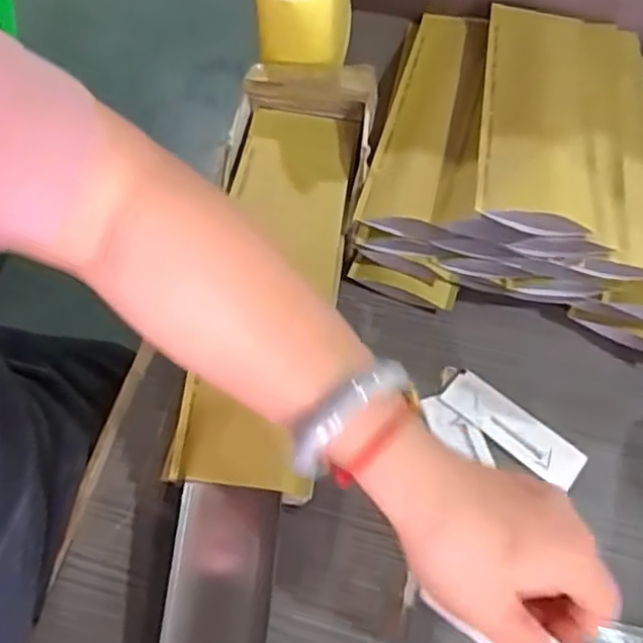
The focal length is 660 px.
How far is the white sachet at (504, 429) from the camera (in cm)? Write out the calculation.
Endpoints: (442, 374), (579, 476)
True size ≈ 10.8 cm
Apparent size = sqrt((579 - 442)^2 + (476 - 374)^2) = 171 px
Depth = focal length * true size / apparent size = 660 * 10.8 / 171 = 41.7 cm
